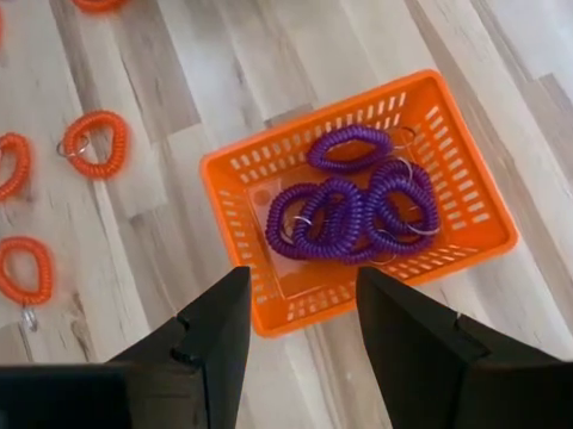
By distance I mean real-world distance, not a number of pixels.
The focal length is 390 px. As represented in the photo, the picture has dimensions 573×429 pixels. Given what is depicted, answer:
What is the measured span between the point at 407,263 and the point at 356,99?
0.110m

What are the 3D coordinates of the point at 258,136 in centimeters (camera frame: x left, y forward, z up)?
(1.7, 23.1, 4.7)

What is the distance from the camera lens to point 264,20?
12.06 inches

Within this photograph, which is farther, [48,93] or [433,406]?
[48,93]

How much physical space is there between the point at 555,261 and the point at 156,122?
0.304 m

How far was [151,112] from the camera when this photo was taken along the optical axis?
0.302m

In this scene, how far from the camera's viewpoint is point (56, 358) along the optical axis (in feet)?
0.918

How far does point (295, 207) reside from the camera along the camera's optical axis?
0.910 ft

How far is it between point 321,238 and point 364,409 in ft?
0.388

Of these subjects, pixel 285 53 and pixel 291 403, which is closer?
pixel 291 403

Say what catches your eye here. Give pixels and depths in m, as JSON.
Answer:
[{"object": "orange basket", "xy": [362, 215], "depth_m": 0.241}]

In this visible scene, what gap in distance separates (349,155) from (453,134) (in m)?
0.069

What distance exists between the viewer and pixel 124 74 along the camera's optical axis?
30.8 cm

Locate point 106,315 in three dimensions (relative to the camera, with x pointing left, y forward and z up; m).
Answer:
(0.134, 0.282, -0.075)

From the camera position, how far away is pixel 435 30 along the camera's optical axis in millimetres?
295

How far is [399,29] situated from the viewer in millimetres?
297

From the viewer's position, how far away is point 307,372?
266 millimetres

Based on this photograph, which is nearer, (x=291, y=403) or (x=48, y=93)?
(x=291, y=403)
